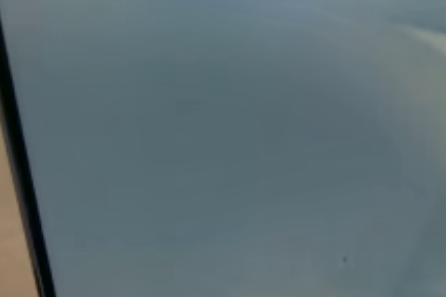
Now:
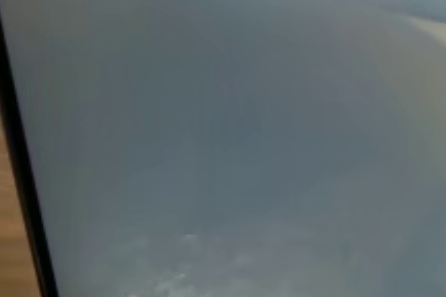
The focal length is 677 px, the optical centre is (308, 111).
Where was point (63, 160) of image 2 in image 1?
moved
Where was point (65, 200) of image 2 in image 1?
moved
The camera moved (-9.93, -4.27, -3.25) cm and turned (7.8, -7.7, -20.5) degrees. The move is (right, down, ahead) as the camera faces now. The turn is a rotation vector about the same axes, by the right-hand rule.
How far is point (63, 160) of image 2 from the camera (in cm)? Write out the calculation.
Same point in image 1: it moved, so can't triangulate
Estimated depth ≈ 7.4 cm
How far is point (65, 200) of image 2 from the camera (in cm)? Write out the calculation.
Same point in image 1: it moved, so can't triangulate
Estimated depth ≈ 7.6 cm
